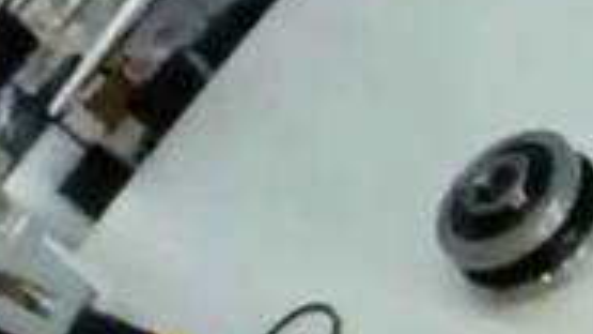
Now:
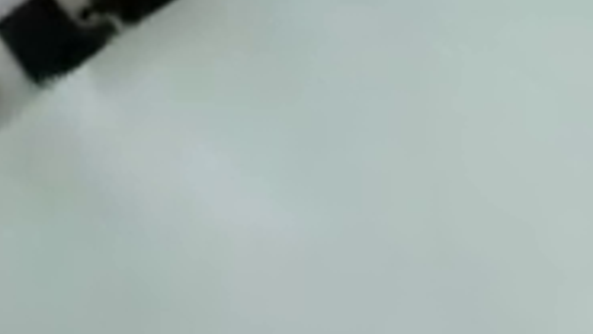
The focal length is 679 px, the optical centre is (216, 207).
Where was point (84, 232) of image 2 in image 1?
[160, 264]
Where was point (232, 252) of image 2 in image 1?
[256, 224]
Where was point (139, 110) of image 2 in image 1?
[183, 177]
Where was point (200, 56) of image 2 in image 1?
[220, 124]
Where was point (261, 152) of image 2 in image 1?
[267, 162]
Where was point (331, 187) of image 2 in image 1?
[312, 159]
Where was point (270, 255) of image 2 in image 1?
[280, 214]
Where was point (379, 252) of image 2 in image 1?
[343, 179]
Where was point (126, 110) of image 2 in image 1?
[174, 182]
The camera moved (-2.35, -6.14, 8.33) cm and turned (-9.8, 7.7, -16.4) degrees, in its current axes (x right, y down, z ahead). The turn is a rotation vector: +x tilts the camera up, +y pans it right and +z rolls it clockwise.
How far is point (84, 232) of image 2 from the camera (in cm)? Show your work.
In image 1: (160, 264)
Lens distortion: small
With the camera's turn undone = (160, 264) rotated by (9.8, -7.7, 16.4) degrees = (70, 117)
Shift in y = 117 - 232 = -115 px
Pixels from centre = 117 - 207 = -90 px
Depth = (focal length · move down - pixels from centre · move ahead) / shift = (679 · (-6.14) - (-90) · 8.33) / (-115) = (-4169.06 - (-749.7)) / (-115) = -3419.36 / (-115) = 29.7 cm
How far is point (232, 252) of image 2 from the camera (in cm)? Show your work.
In image 1: (256, 224)
Lens distortion: small
With the camera's turn undone = (256, 224) rotated by (9.8, -7.7, 16.4) degrees = (176, 106)
Shift in y = 106 - 252 = -146 px
Pixels from centre = 106 - 207 = -101 px
Depth = (focal length · move down - pixels from centre · move ahead) / shift = (679 · (-6.14) - (-101) · 8.33) / (-146) = (-4169.06 - (-841.33)) / (-146) = -3327.73 / (-146) = 22.8 cm
